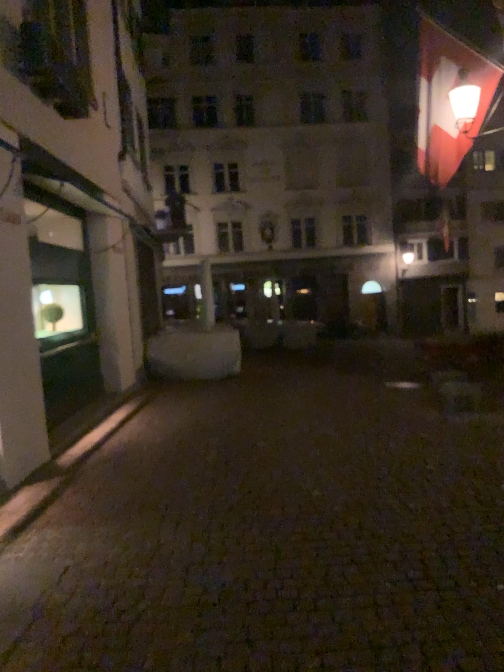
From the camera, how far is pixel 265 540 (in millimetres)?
3477

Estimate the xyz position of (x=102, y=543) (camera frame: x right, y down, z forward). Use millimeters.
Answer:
(-915, 1324, 3502)

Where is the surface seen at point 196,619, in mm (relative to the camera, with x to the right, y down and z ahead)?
(-254, 1366, 2668)

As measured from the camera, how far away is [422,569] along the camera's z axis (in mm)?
3014

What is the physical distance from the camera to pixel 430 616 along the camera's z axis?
258 cm

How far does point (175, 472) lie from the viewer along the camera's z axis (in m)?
4.87

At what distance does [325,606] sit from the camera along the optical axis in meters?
2.71

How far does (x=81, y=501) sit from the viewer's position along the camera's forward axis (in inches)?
165

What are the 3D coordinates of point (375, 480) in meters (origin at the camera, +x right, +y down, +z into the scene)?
(0.98, 1.20, 4.48)

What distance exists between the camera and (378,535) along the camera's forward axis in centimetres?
346

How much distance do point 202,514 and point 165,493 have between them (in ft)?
1.75

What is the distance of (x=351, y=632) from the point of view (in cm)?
250

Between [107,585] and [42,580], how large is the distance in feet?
1.23

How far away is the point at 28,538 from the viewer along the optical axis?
3594mm
